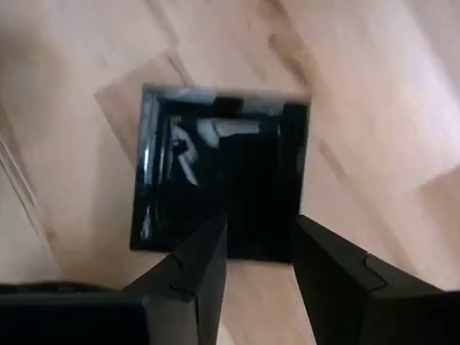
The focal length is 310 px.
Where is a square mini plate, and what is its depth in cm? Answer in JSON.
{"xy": [221, 142], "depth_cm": 13.0}
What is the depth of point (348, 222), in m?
0.131
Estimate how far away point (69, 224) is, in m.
0.134
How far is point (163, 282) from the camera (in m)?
0.061
